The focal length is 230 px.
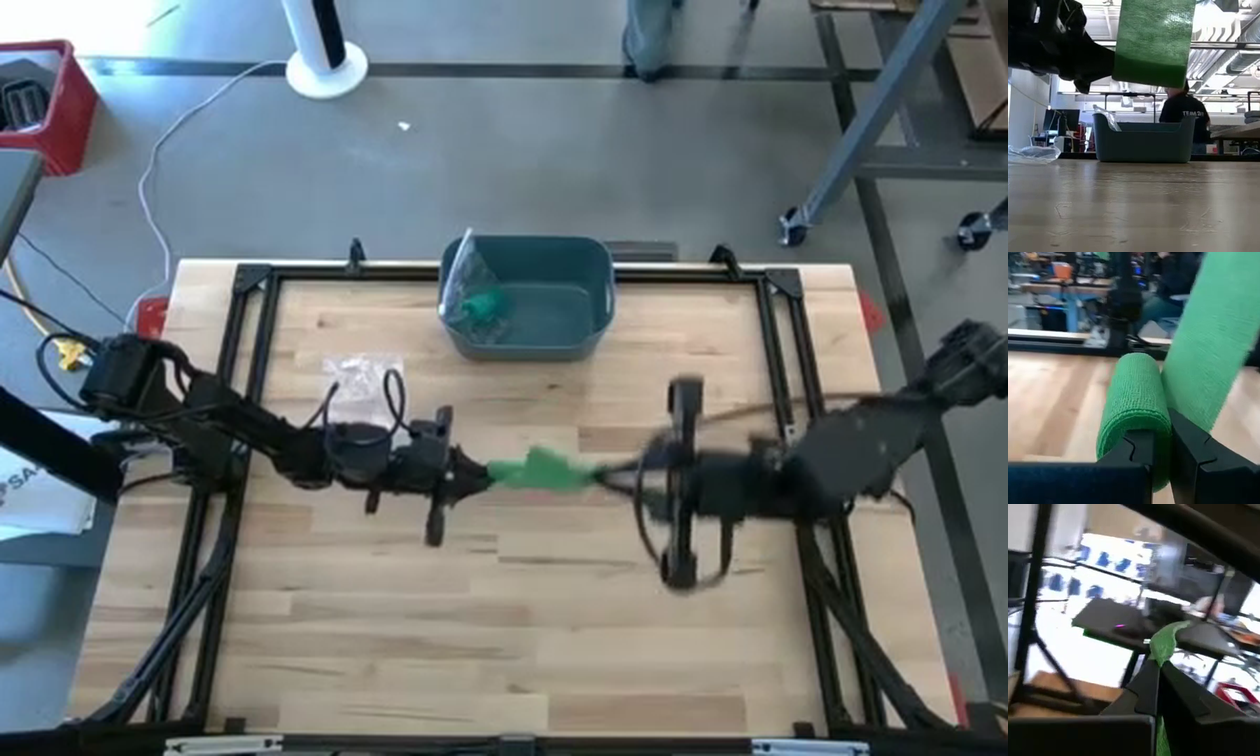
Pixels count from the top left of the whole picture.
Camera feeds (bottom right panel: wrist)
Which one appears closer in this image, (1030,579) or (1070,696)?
(1030,579)

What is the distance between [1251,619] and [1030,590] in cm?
368.6

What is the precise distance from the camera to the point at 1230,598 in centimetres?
348.6

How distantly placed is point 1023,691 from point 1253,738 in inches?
28.66

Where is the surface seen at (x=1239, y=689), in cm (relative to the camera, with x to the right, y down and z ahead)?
(124.1, 70.4, 262.8)

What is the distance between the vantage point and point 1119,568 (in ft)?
10.760

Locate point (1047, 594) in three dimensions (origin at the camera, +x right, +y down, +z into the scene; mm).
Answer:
(-1224, -502, 3236)

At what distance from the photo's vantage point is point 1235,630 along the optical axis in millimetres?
2277

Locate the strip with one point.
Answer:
(1165, 640)

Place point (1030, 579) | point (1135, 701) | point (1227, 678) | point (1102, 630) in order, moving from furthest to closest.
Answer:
point (1227, 678)
point (1102, 630)
point (1030, 579)
point (1135, 701)

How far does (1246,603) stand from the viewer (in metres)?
3.532

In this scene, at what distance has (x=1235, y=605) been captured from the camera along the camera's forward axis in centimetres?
351.7

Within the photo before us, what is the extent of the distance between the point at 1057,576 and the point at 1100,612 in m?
2.277

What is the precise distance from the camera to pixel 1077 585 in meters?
3.398

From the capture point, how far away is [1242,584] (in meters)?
3.408

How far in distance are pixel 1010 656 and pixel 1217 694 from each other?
218.3 cm

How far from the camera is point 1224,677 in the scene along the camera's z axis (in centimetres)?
308.4

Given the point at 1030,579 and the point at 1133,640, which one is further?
the point at 1133,640
